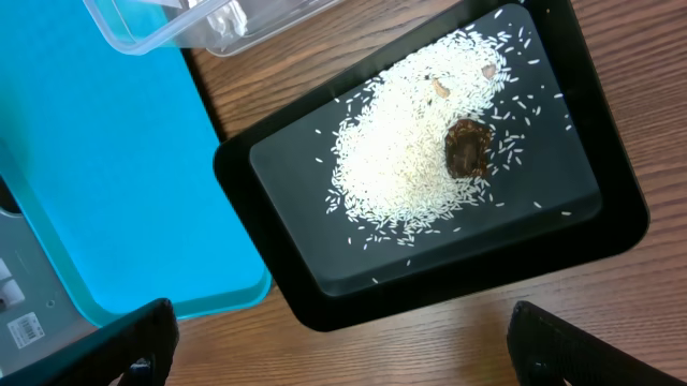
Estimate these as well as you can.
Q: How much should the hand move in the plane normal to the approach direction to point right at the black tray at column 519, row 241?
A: Right: 139 mm, down: 78 mm.
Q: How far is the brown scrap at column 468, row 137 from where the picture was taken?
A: Approx. 244 mm.
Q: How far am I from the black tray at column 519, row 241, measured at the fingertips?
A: Approx. 227 mm.
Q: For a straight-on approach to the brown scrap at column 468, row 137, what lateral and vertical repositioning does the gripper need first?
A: Right: 89 mm, up: 4 mm.
